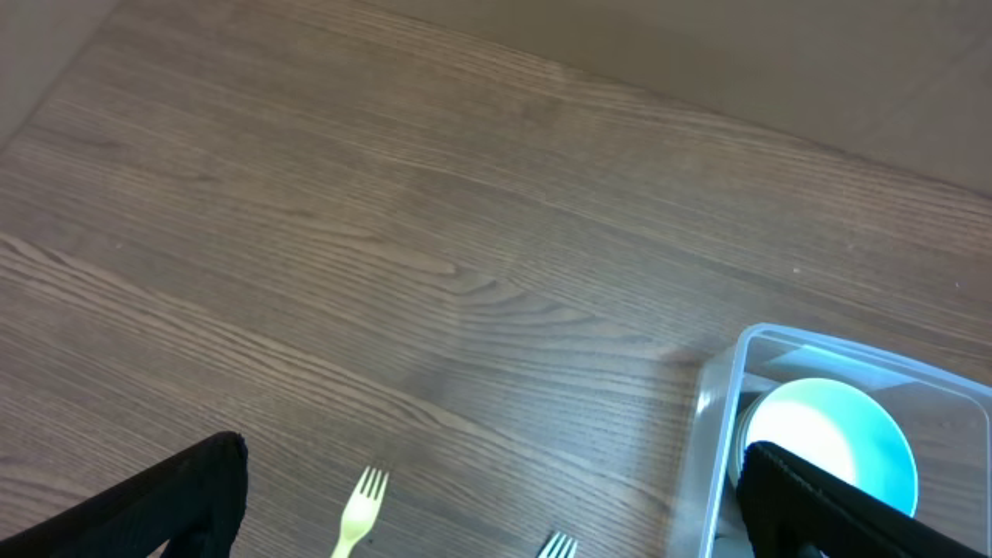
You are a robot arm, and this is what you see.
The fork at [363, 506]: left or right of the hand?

Left.

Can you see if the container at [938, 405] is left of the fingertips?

No.

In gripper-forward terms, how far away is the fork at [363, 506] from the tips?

207 mm.

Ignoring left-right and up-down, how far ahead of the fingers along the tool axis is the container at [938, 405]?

219 mm.

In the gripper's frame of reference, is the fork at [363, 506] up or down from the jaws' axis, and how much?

264 mm down.

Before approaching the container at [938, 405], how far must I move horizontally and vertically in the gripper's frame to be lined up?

324 mm right / 172 mm down.

